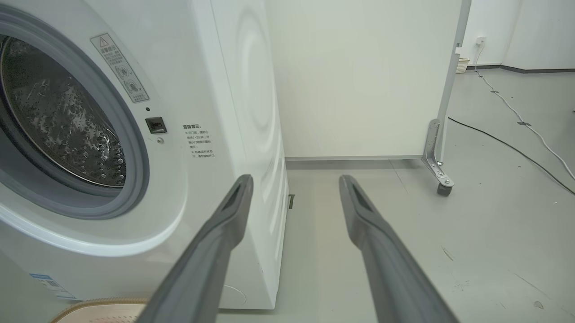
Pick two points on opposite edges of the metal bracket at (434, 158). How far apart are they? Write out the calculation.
Physical size ≈ 22.7 cm
Edge pixels: (428, 128), (440, 183)
Apparent size = √((440 − 428)² + (183 − 128)²) = 56 px
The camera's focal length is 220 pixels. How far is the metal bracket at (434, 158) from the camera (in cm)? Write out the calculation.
Distance from the camera = focal length × physical size ÷ apparent size = 220 × 22.7 ÷ 56 = 89.2 cm
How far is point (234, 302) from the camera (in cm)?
48.3
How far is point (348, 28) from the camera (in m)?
0.717
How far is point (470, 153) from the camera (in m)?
1.041
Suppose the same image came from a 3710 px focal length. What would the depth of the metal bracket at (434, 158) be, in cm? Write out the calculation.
Distance from the camera = focal length × physical size ÷ apparent size = 3710 × 22.7 ÷ 56 = 1503.9 cm
